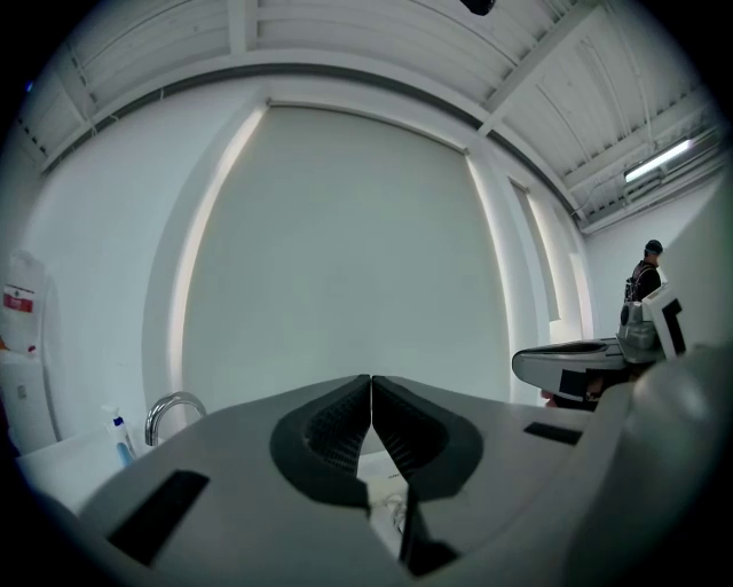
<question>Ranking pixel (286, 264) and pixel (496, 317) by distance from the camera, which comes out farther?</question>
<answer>pixel (496, 317)</answer>
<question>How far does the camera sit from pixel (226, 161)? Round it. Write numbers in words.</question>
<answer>fifty-one centimetres</answer>
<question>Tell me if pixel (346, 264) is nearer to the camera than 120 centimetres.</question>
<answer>yes</answer>
